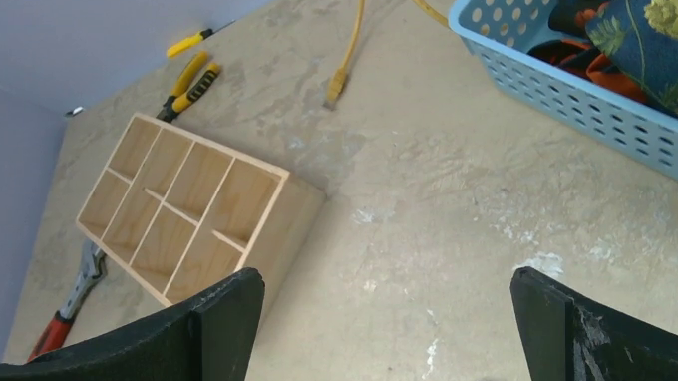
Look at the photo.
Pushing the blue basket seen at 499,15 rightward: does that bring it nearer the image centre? No
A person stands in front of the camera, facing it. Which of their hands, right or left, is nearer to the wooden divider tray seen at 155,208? Right
